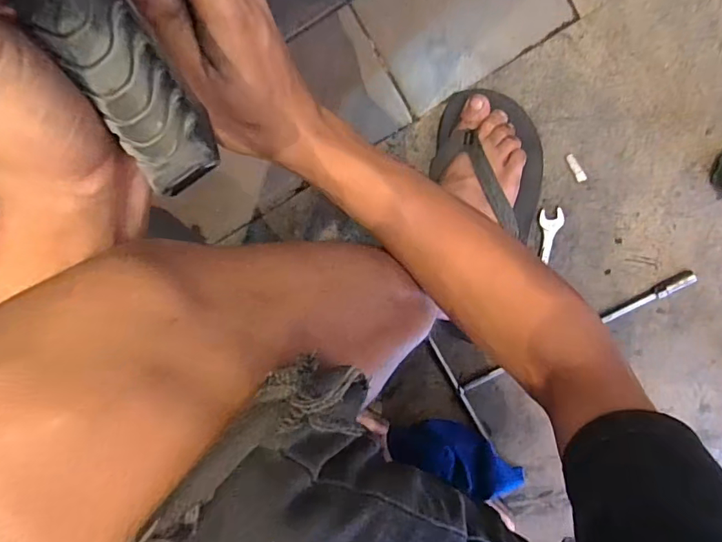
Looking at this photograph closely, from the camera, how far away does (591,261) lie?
54.5 centimetres

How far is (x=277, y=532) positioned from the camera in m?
0.16

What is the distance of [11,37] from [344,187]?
0.559 ft

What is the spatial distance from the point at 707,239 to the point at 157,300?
1.921 ft

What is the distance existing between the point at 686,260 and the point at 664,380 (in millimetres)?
146

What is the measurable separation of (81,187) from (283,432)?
0.12m

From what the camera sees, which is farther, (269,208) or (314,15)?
(269,208)

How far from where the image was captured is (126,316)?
6.13 inches

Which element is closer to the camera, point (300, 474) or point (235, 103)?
point (300, 474)

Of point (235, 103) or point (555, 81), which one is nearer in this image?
point (235, 103)

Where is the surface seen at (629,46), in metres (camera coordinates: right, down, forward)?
(0.294, -0.245, 0.500)

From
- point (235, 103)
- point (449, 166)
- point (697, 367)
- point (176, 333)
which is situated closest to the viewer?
point (176, 333)

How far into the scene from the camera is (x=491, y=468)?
0.59 metres

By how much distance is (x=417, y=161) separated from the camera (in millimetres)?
555

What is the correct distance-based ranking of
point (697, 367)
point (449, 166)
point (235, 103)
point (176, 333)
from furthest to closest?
point (697, 367) > point (449, 166) > point (235, 103) > point (176, 333)

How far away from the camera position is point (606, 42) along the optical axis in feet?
1.65

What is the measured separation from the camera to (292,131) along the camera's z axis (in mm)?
289

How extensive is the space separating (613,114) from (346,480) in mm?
498

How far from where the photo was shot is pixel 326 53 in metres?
0.54

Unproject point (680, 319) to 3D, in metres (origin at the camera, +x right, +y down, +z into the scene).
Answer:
(0.381, 0.058, 0.545)

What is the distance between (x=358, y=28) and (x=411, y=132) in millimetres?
123

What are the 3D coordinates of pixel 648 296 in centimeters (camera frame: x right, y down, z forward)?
(33.3, 2.9, 53.4)

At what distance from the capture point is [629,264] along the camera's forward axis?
53.8 cm
